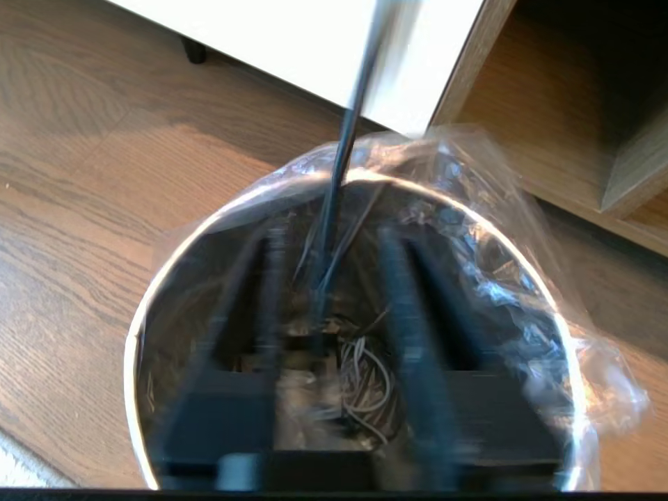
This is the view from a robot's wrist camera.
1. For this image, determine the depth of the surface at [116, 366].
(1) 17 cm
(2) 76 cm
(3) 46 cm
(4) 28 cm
3
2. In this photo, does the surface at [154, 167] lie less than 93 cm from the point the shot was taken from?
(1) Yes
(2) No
1
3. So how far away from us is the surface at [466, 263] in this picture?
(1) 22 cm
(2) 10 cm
1
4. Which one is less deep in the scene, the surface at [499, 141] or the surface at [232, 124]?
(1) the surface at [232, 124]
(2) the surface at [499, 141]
2
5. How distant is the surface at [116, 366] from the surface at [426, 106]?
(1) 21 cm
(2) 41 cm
2
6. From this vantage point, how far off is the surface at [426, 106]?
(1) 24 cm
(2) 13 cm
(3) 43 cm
3
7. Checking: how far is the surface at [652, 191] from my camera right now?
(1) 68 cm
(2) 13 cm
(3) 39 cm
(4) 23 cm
3
